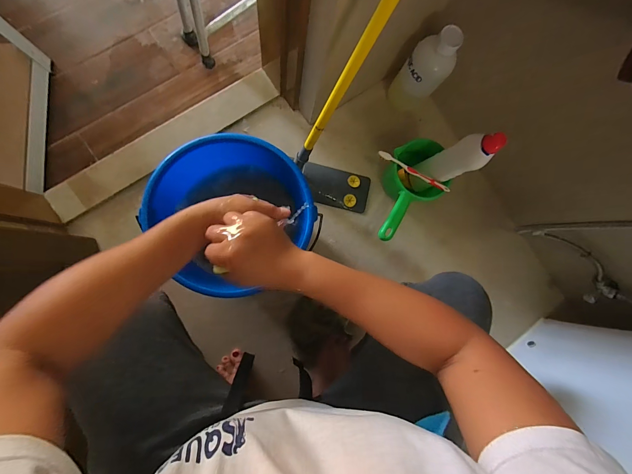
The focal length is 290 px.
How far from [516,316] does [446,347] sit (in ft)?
2.150

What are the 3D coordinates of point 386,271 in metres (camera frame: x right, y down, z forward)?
(0.181, 0.089, 0.754)

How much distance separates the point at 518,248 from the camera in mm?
780

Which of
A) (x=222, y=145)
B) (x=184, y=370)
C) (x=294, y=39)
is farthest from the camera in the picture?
(x=294, y=39)

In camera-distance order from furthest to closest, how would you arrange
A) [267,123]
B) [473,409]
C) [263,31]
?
1. [267,123]
2. [263,31]
3. [473,409]

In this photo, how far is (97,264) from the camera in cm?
28.5

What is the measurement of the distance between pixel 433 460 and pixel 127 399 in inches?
14.28

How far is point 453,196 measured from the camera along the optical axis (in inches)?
29.57

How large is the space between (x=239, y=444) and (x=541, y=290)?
869 mm

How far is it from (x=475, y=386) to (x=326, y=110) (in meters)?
0.442

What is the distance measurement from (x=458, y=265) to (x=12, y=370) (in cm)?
80.5

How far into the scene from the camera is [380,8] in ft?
1.149

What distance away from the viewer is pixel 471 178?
734mm

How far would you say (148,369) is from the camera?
399mm

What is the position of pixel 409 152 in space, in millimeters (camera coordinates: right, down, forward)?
(213, -193, 671)

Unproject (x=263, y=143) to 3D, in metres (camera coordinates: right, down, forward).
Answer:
(-0.085, -0.153, 0.484)

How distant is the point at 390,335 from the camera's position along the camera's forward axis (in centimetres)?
31.2

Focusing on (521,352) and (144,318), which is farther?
(521,352)

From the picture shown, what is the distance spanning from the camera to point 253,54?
817 mm

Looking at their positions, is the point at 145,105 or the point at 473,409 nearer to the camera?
the point at 473,409

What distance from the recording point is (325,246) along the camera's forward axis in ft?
2.409

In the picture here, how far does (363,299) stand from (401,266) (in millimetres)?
464

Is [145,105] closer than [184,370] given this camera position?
No
